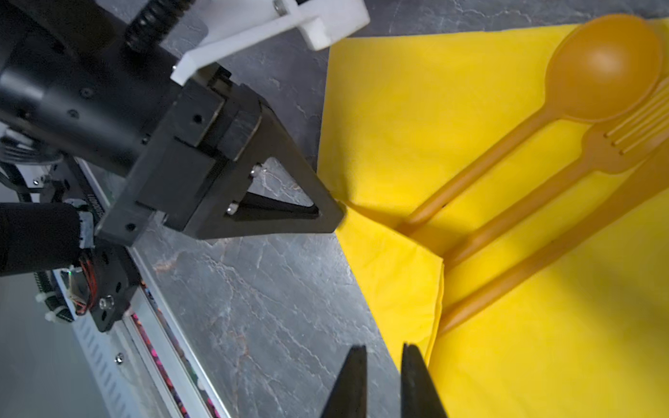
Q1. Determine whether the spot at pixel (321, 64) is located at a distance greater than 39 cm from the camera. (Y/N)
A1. N.

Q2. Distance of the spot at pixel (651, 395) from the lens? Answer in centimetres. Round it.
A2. 13 cm.

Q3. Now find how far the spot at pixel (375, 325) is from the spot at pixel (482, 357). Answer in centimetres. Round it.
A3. 6 cm.

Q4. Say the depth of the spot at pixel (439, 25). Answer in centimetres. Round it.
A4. 17 cm.

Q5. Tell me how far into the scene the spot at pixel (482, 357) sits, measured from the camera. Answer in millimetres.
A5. 164 mm.

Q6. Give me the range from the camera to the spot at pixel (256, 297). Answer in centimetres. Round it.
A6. 26 cm.

